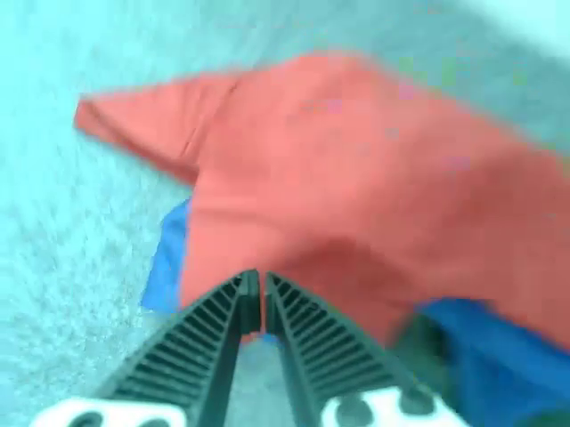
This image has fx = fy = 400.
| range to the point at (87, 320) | 0.236m |
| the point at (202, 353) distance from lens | 0.094m |
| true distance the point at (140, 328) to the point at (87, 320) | 0.030m |
